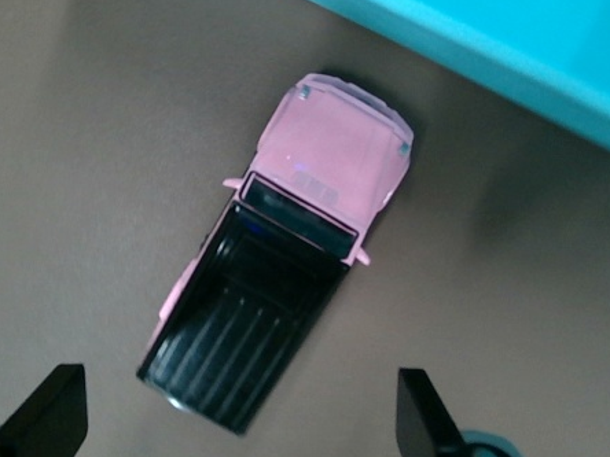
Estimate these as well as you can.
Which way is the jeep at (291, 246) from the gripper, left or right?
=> Right, judging by the image.
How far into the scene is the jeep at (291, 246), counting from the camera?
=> Looks like 17.6 centimetres.
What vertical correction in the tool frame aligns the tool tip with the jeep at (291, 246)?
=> About 3.8 centimetres up.
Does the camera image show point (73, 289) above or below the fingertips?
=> In the camera image, point (73, 289) is above the fingertips.
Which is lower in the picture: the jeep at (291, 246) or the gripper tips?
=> In the picture, the gripper tips appear lower than the jeep at (291, 246).
